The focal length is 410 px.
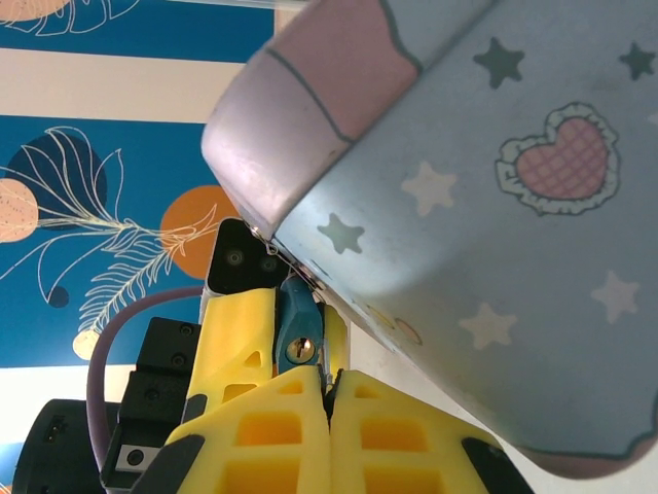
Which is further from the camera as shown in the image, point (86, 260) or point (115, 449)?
point (86, 260)

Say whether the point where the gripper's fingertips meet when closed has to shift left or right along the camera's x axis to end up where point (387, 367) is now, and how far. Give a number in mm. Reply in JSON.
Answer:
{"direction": "right", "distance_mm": 66}

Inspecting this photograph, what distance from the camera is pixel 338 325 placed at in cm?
13.3

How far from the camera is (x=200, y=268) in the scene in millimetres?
694

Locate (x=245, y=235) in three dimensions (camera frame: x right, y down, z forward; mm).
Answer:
(-43, -6, 213)

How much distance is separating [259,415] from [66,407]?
0.20 meters

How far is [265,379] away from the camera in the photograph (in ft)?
0.39

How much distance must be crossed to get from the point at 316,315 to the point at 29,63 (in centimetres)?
79.0

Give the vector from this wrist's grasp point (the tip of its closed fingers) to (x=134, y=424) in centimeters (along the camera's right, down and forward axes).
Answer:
(-8.1, 3.9, 7.1)

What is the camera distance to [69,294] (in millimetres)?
667

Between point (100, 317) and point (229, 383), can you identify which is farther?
point (100, 317)

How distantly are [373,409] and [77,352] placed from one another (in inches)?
29.48

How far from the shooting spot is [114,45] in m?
0.67

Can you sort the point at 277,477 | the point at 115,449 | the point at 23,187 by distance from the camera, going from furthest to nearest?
the point at 23,187, the point at 115,449, the point at 277,477

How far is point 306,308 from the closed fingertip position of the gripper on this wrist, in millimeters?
27

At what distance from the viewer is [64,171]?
66.3 centimetres

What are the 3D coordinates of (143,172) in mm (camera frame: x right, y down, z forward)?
(-310, -126, 679)

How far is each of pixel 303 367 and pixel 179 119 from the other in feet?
2.26

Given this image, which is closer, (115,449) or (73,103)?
(115,449)

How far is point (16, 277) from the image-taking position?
2.153 ft

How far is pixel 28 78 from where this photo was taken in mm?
653

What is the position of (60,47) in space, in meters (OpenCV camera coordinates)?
(-0.439, -0.327, 0.658)

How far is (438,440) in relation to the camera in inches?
2.49

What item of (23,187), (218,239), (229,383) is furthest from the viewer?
(23,187)

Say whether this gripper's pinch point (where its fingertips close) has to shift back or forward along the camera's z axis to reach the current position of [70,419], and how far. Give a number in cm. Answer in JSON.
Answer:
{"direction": "forward", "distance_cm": 11.3}

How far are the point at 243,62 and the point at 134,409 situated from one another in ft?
2.16

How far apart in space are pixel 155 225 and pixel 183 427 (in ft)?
2.21
